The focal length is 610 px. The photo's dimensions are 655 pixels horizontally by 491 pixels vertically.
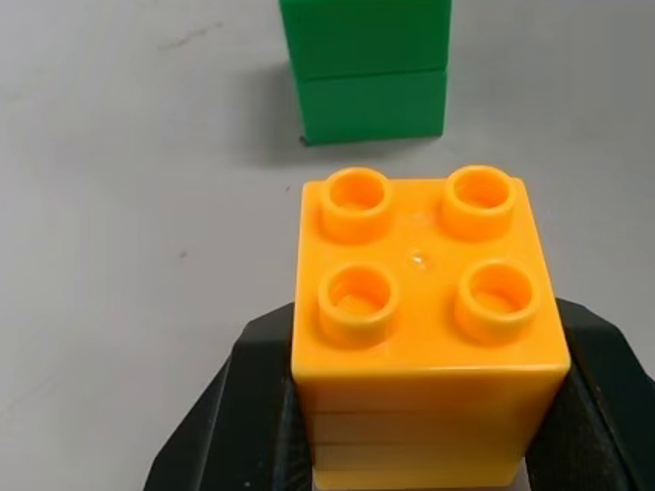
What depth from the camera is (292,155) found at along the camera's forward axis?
6.00 inches

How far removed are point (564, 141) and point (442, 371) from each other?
95mm

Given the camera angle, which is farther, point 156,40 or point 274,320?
point 156,40

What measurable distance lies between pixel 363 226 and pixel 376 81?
0.063 m

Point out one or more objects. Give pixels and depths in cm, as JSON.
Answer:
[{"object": "orange-yellow cube", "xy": [425, 321], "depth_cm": 7.3}, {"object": "green cube", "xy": [366, 22], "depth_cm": 12.1}]

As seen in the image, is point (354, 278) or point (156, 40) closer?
point (354, 278)

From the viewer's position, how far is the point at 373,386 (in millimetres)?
71

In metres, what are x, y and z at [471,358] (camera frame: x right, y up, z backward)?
(0.017, -0.013, -0.069)

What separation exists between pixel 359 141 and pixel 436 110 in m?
0.020

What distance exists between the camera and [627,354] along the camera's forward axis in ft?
0.230

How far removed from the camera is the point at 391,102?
138 millimetres

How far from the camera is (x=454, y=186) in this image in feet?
0.272

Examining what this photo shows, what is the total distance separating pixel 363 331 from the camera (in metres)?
0.069

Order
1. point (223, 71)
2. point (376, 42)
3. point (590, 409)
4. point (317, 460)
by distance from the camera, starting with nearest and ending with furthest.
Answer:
1. point (590, 409)
2. point (317, 460)
3. point (376, 42)
4. point (223, 71)

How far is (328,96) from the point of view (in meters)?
0.137

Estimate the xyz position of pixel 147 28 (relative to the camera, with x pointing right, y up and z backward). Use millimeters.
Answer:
(-54, 65, -190)

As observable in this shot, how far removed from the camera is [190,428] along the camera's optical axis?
0.068 metres
